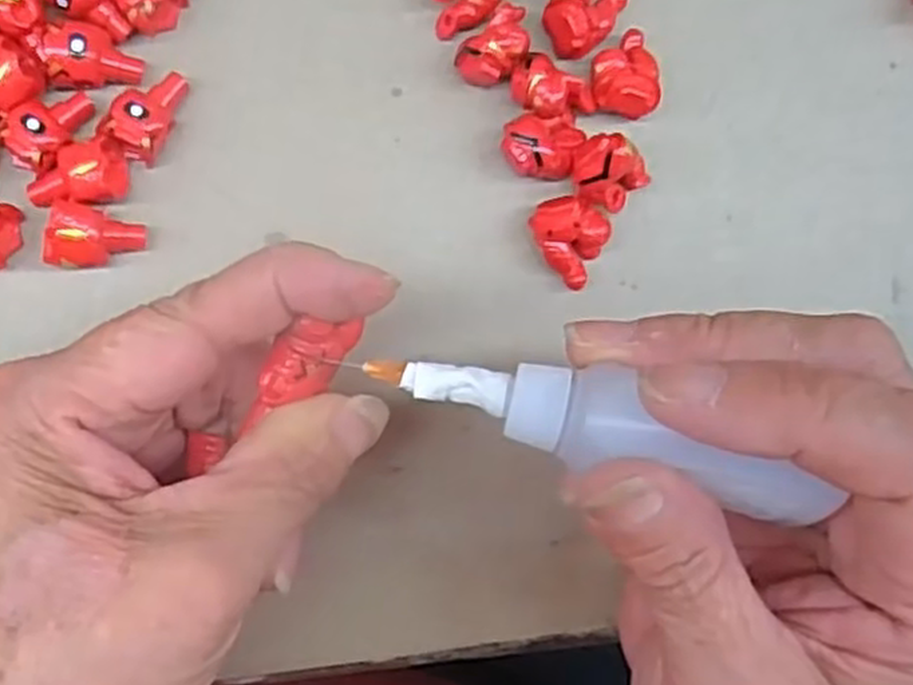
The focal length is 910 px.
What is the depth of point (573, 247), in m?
0.237
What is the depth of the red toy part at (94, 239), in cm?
23.7
